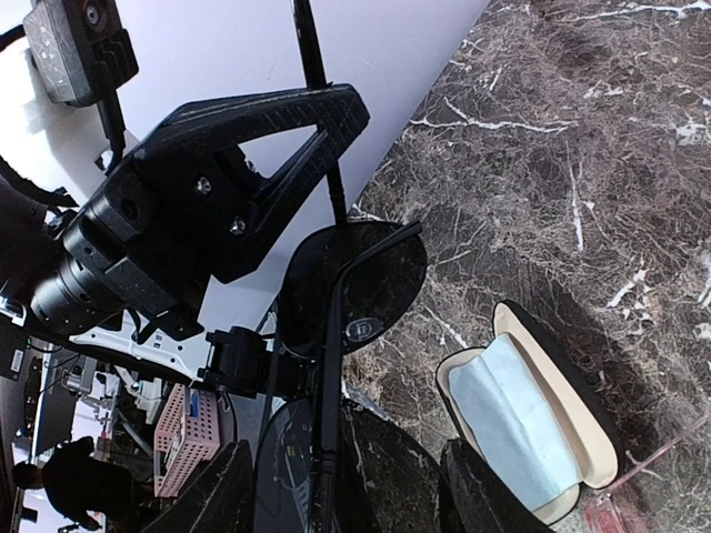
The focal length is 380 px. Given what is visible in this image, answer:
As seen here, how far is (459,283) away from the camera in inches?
14.57

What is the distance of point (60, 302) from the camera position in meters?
0.157

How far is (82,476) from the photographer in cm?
197.7

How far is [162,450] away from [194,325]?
0.923 metres

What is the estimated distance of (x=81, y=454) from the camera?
2094 mm

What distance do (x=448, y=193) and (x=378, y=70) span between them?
255mm

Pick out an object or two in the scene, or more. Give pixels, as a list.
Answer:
- dark lenses (356, 278)

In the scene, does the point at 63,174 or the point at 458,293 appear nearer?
the point at 63,174

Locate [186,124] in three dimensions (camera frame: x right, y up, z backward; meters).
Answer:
(-0.058, 0.052, -0.123)

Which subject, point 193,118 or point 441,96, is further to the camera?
point 441,96

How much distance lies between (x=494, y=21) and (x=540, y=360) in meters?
0.488

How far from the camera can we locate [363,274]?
147mm

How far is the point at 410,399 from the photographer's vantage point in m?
0.366

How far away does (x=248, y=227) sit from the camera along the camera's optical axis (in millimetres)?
144

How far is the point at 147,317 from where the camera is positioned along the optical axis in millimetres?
130

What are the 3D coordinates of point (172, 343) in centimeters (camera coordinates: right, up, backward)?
(-20.8, -9.2, -42.1)

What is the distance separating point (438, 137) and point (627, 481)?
0.443m

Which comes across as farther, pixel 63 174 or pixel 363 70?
pixel 363 70
